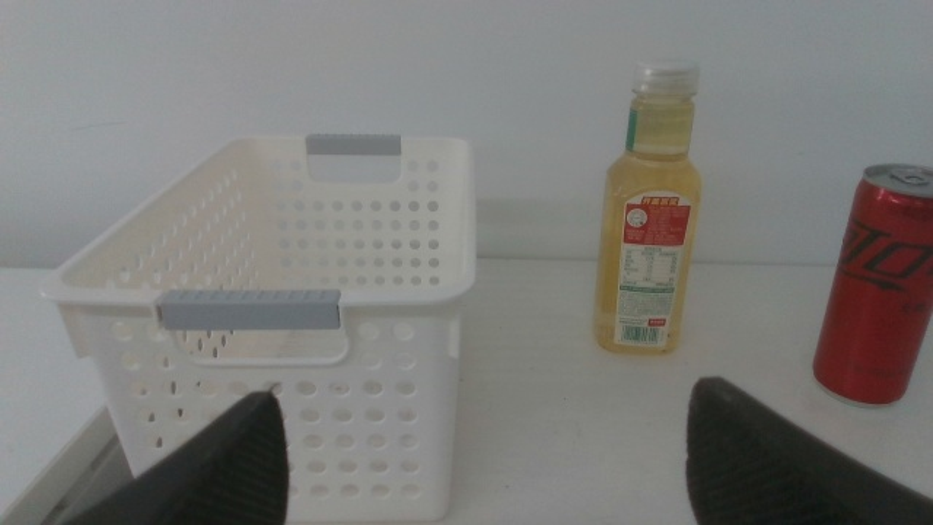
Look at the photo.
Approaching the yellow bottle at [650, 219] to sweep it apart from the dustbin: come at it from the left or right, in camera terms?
left

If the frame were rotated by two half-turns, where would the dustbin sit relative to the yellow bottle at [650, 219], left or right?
left

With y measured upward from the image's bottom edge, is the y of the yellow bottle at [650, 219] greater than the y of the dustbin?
yes

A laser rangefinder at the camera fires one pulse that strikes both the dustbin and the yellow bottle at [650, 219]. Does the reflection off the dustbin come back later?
no

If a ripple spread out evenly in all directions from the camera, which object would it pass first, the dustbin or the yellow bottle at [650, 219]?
the dustbin

